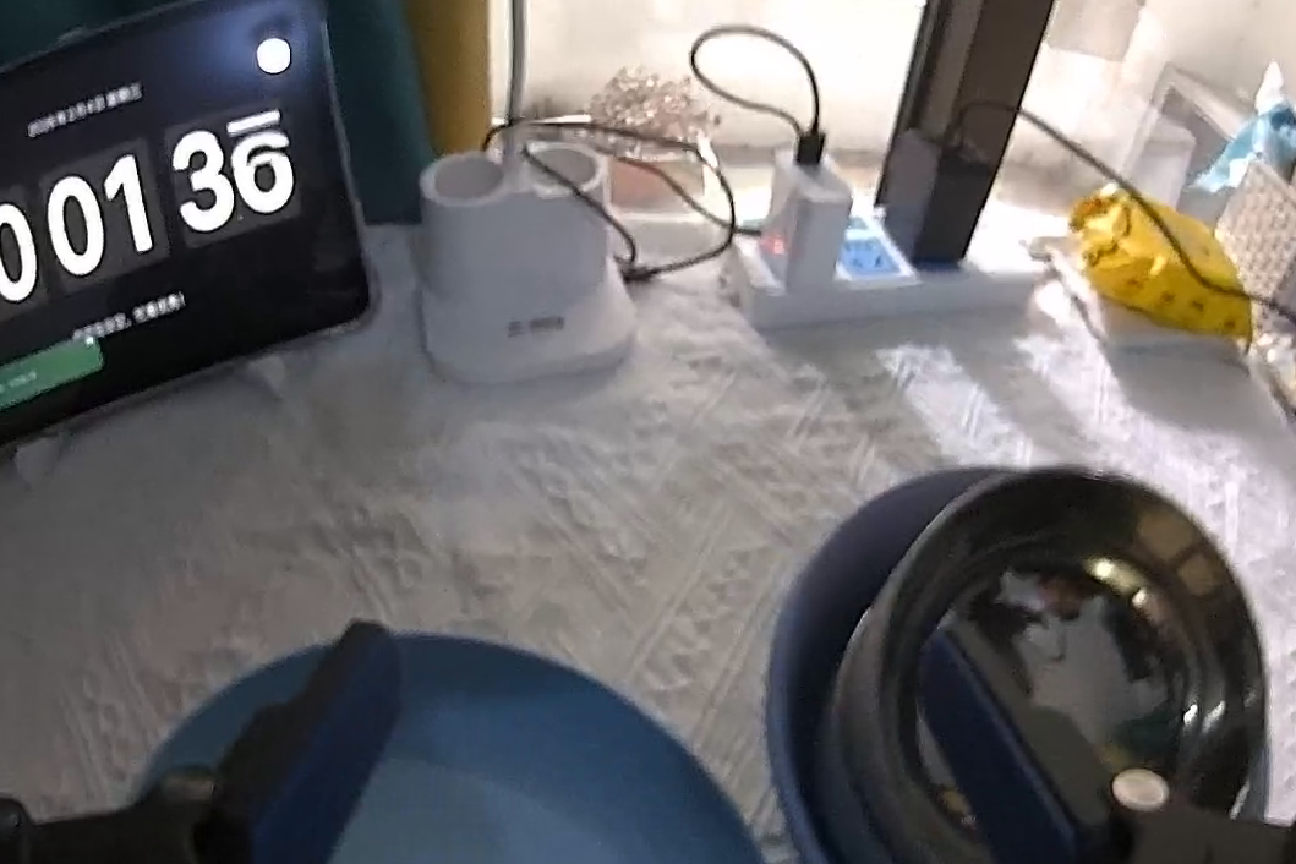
[request] Given that the shiny steel bowl @ <1062, 660> won't move, must the white holder @ <515, 282> go left or right to reach it?
[reply] right
[request] Given that the tablet clock won't move, must the shiny steel bowl @ <1062, 660> go left or right to reach it?
[reply] left
[request] To drag the tablet clock across to the shiny steel bowl @ <1062, 660>, does it go up or down in the image?
[reply] down
[request] Where is the white holder @ <515, 282> vertically in the frame compared to the shiny steel bowl @ <1062, 660>, up or down?
[reply] up
[request] At a 50 millimetres opening, is the white holder @ <515, 282> too wide for the gripper fingers? True or false?
[reply] True.
[request] In comparison to the white holder @ <515, 282>, how is the shiny steel bowl @ <1062, 660> placed relative to the camera: closer or farther?
[reply] closer
[request] What is the depth of the shiny steel bowl @ <1062, 660> relative to the tablet clock, as seen from the camera: farther or closer?
[reply] closer
